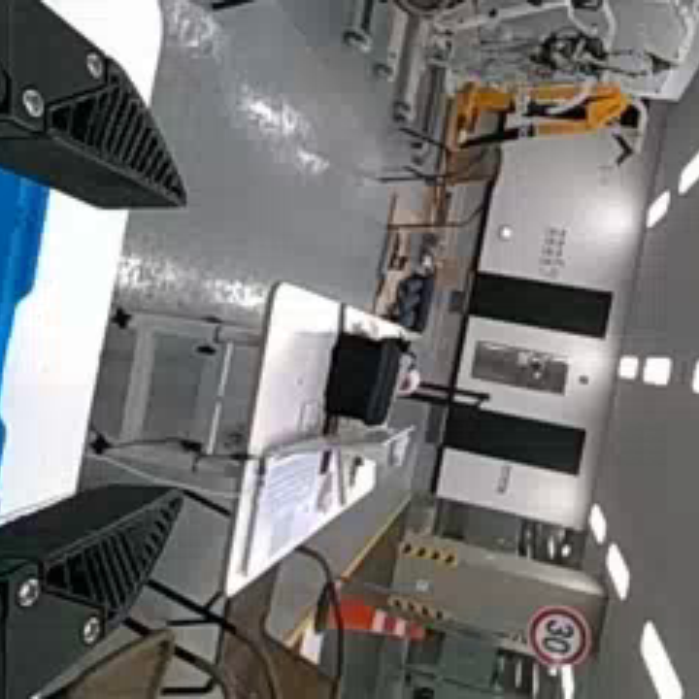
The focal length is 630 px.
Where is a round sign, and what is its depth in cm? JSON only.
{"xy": [560, 633], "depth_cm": 485.7}
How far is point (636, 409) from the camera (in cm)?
757.8
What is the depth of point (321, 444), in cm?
137.0
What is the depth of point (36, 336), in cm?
53.4
